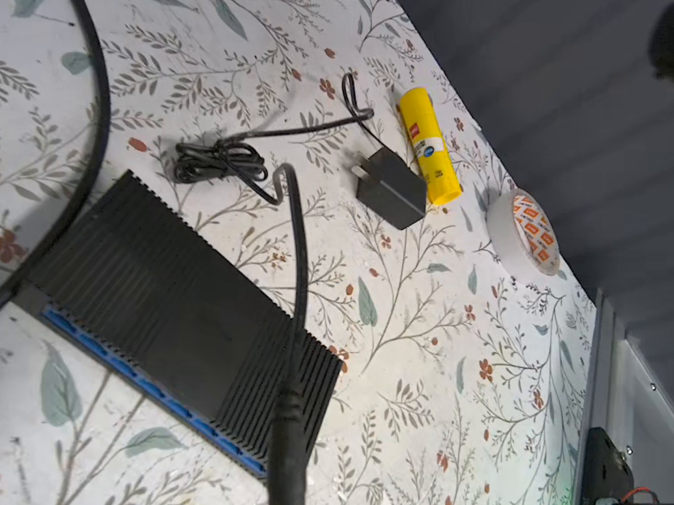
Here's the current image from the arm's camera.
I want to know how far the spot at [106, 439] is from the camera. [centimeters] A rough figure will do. 17 cm
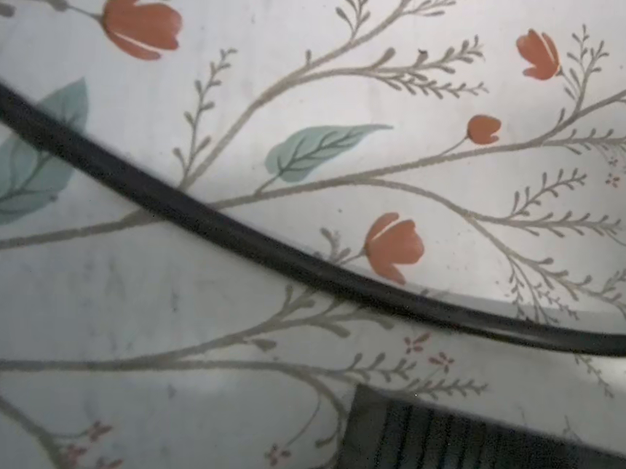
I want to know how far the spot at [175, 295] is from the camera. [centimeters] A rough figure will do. 11 cm
